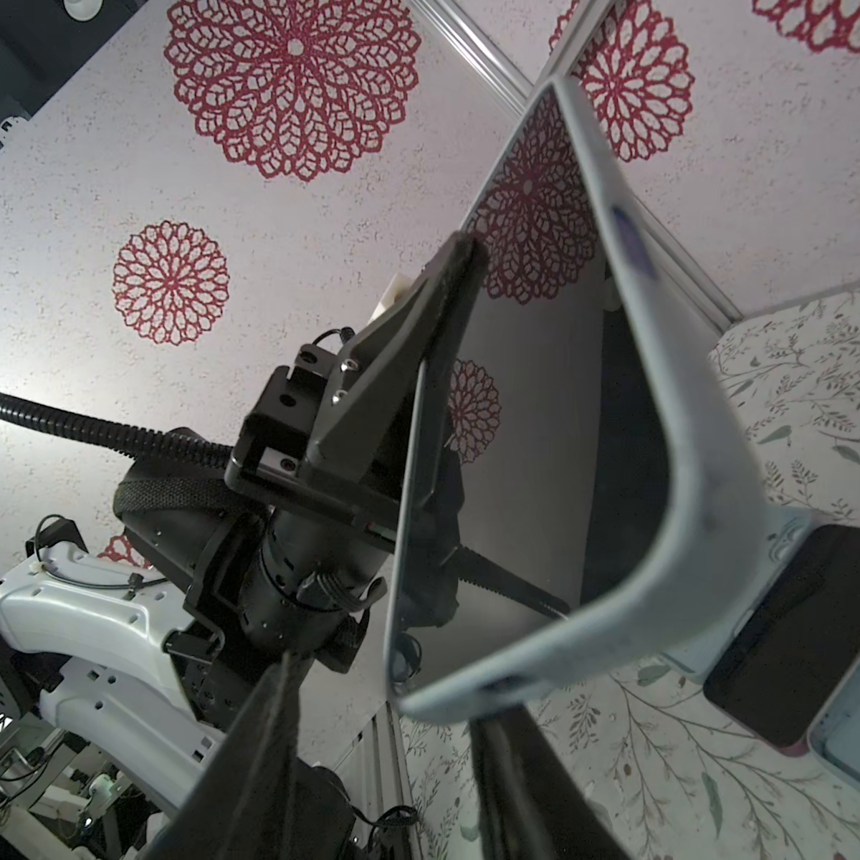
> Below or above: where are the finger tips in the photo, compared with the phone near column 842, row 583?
Below.
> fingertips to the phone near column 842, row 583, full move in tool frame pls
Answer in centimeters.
Right by 29.1 centimeters, down by 13.6 centimeters, forward by 17.1 centimeters.
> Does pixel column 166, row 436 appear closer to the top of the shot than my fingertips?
Yep.
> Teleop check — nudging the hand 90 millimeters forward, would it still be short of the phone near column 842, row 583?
Yep.
